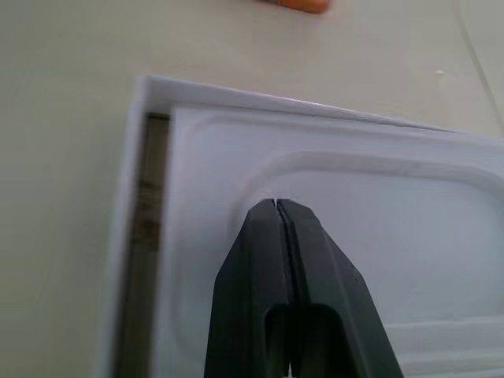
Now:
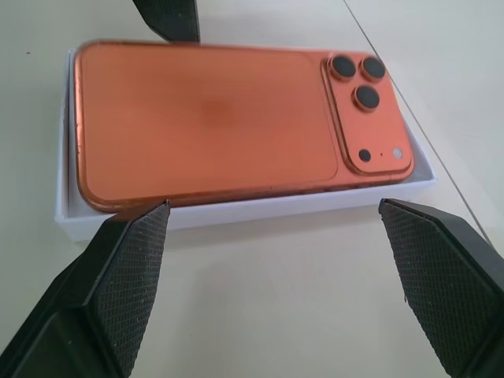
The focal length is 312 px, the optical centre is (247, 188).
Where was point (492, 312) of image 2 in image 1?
on the gripper
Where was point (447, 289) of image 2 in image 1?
on the gripper
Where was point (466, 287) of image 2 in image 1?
on the gripper
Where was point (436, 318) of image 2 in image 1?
on the gripper
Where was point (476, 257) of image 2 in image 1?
on the gripper
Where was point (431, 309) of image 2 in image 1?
on the gripper
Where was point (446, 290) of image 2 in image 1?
on the gripper
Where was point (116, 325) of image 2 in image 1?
on the gripper
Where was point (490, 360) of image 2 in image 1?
on the gripper
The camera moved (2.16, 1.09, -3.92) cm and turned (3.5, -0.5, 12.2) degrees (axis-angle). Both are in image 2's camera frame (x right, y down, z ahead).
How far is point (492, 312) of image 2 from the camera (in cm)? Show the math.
Same point in image 1: it moves with the camera, so can't triangulate
Depth by eye ≈ 5.6 cm
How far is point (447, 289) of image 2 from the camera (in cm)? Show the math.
Same point in image 1: it moves with the camera, so can't triangulate
Depth by eye ≈ 6.7 cm
